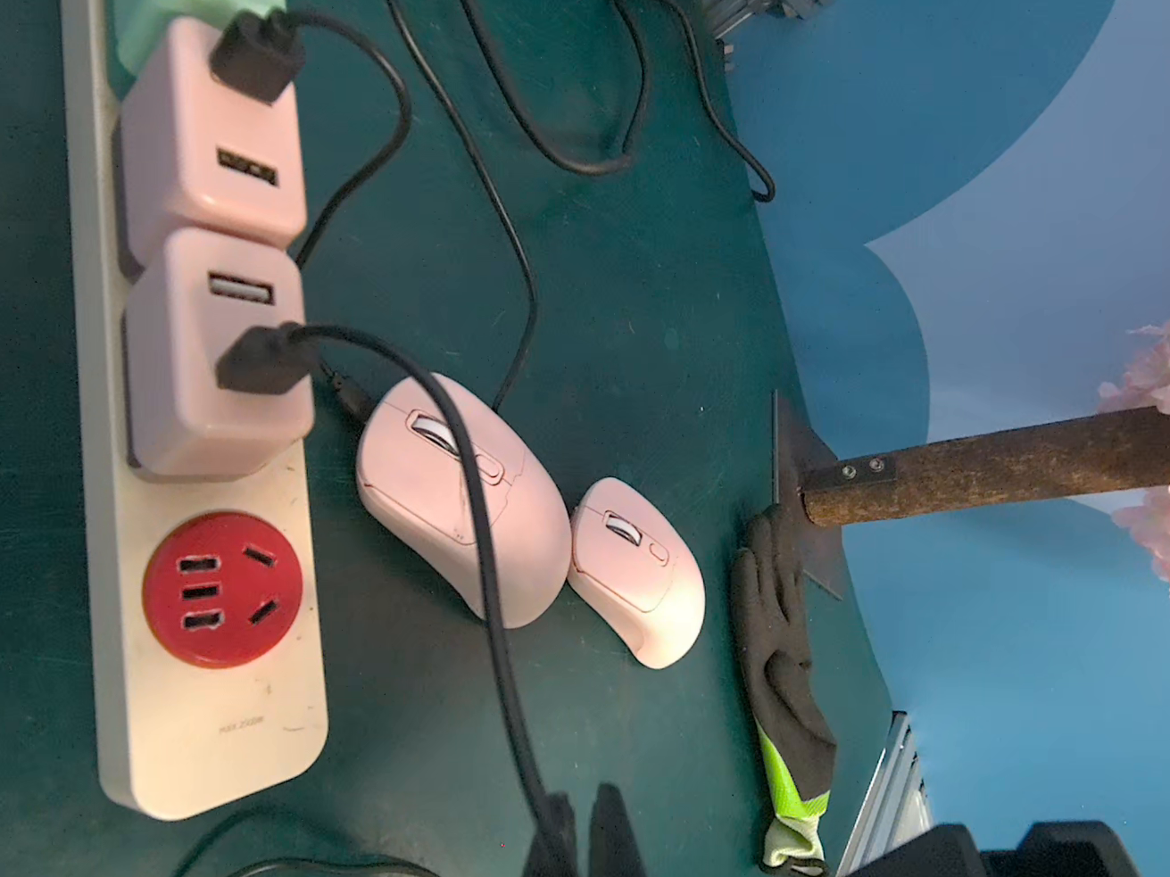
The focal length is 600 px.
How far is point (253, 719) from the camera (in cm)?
15.3
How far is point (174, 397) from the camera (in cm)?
11.7
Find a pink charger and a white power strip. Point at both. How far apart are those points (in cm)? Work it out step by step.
Pink charger: at (212, 169), depth ≈ 12.5 cm
White power strip: at (201, 734), depth ≈ 14.3 cm
Difference in the image plane ≈ 11.9 cm
Depth difference = 14.3 − 12.5 = 1.8 cm
Distance = √(difference in the image plane² + depth difference²) = √(11.9² + 1.8²) = 12.0 cm
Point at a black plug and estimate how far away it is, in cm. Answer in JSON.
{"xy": [261, 50], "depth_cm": 12.4}
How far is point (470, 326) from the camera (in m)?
0.26
